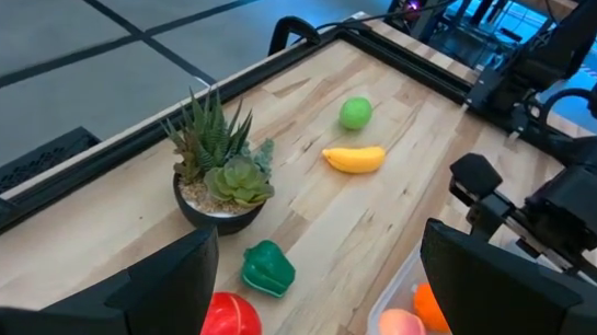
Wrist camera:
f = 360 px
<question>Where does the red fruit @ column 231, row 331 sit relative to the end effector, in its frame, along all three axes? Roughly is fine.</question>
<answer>5 centimetres to the left; 16 centimetres down; 14 centimetres forward</answer>
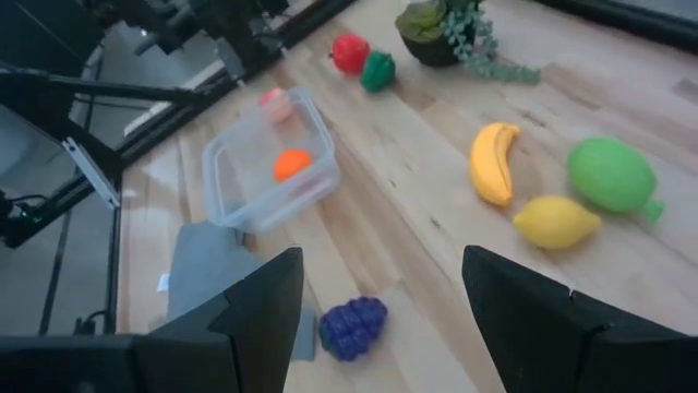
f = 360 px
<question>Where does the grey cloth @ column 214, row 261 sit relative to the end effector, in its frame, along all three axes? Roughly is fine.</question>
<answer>17 centimetres to the left; 16 centimetres down; 27 centimetres forward</answer>
